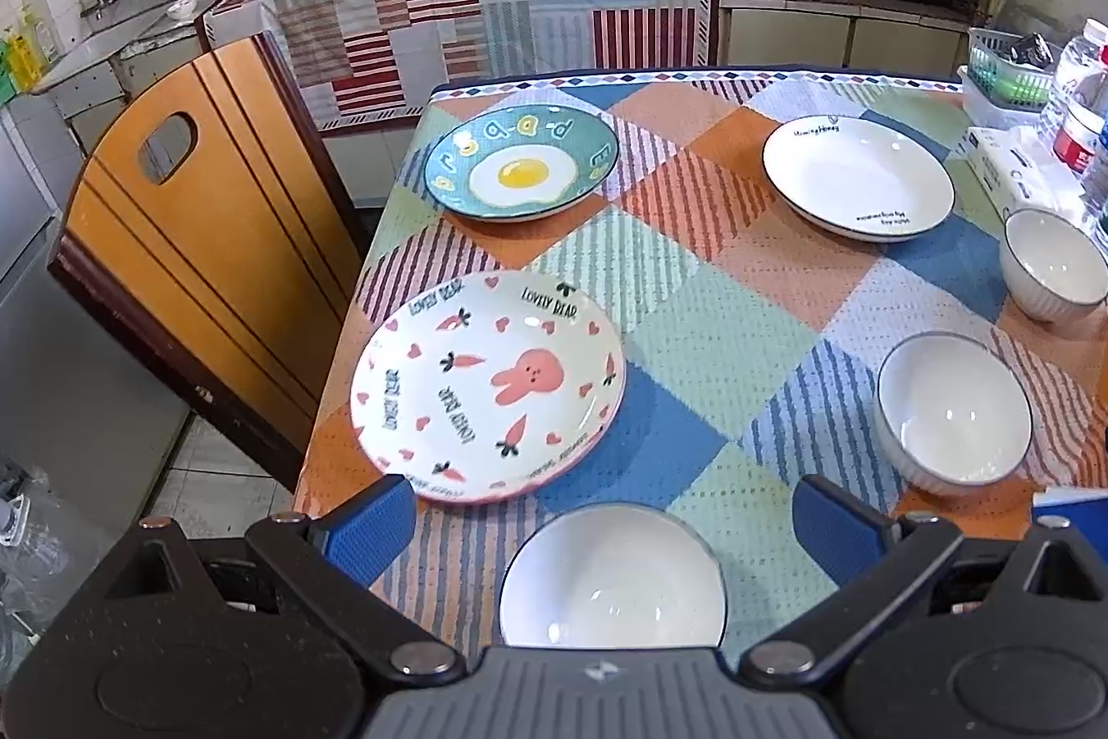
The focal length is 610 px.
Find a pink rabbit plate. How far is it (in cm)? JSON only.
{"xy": [486, 385], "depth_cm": 45.8}
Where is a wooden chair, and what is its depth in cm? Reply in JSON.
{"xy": [206, 242], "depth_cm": 56.3}
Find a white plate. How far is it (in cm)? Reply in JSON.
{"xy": [858, 179], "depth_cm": 58.9}
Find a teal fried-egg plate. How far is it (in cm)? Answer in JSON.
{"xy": [522, 164], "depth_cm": 63.4}
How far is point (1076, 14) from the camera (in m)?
0.770
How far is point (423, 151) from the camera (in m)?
0.679
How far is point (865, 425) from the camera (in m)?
0.418
